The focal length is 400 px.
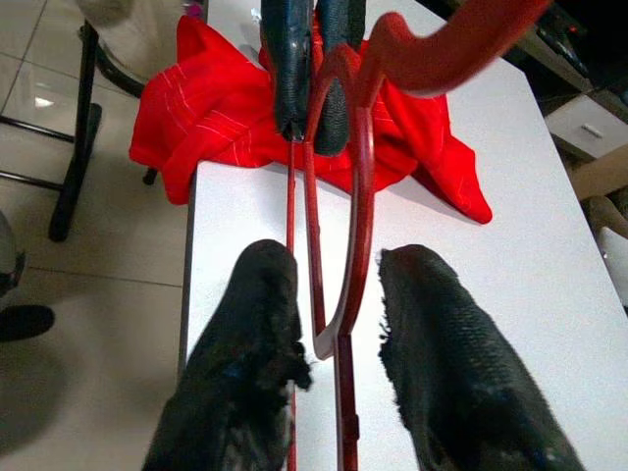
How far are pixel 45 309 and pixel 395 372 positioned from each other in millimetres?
900

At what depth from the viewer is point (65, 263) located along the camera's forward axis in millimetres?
831

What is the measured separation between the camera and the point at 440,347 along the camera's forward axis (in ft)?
0.201

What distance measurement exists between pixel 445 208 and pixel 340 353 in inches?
15.95

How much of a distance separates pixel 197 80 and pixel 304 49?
0.263 metres

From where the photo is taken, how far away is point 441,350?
0.061 metres

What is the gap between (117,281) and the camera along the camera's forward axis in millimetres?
860

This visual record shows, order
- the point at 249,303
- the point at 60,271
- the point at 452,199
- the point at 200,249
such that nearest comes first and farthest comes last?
the point at 249,303, the point at 200,249, the point at 452,199, the point at 60,271

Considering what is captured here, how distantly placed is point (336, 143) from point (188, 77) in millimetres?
273

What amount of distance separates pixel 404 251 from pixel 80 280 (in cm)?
90.7

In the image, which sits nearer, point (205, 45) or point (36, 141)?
point (205, 45)

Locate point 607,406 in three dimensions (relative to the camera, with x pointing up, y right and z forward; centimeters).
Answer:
(-19.9, 33.7, 44.9)

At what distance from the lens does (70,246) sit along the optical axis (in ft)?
2.776

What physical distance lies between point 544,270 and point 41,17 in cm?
137.6

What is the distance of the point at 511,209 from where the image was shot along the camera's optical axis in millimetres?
538

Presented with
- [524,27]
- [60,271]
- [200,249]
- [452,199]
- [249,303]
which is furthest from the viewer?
[60,271]

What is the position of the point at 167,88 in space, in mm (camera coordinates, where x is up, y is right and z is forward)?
(126, -127, 346)

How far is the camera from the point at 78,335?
798 mm

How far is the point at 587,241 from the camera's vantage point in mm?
625

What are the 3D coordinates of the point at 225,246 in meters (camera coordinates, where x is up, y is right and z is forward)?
(-0.011, -0.065, 0.294)

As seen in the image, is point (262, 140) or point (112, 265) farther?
point (112, 265)

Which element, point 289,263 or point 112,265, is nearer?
point 289,263

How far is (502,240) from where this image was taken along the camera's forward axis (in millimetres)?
492
